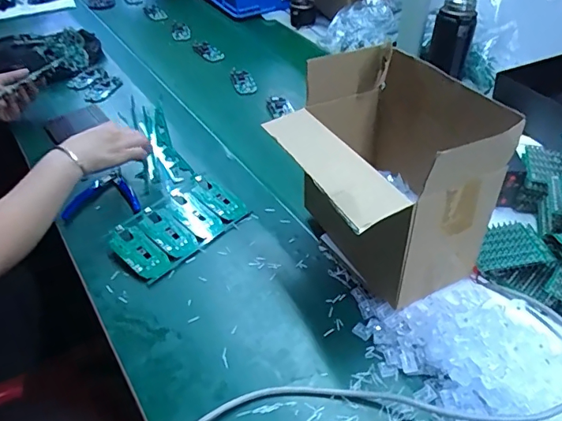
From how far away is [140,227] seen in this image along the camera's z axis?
2.216 ft

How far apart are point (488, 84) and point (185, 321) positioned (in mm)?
779

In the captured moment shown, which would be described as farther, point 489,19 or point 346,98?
point 489,19

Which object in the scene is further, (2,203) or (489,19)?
(489,19)

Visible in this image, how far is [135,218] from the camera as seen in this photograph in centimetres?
68.3

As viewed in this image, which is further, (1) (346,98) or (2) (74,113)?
(2) (74,113)

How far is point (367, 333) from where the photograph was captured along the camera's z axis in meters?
0.56

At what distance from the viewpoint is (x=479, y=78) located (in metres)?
0.97

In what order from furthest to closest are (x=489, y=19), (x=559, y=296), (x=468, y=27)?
(x=489, y=19) → (x=468, y=27) → (x=559, y=296)

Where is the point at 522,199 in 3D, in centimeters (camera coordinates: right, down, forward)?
(35.6, -1.6, 69.2)

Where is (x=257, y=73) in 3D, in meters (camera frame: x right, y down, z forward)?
(-0.053, -0.317, 1.118)

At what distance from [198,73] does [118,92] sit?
211 mm

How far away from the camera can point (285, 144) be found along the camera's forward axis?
547 millimetres

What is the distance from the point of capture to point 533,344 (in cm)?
50.1

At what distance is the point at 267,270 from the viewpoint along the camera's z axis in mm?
642

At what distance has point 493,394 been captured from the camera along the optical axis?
47.2 cm

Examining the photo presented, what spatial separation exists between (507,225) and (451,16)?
1.479 ft

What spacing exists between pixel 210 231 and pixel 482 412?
40.8 centimetres

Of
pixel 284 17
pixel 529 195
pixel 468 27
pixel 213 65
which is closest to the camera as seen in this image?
pixel 529 195

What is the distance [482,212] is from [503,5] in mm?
685

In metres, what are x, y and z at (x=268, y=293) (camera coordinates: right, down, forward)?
(-0.015, 0.106, 0.613)

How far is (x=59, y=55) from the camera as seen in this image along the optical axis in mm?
1010

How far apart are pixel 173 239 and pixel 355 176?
0.30 meters
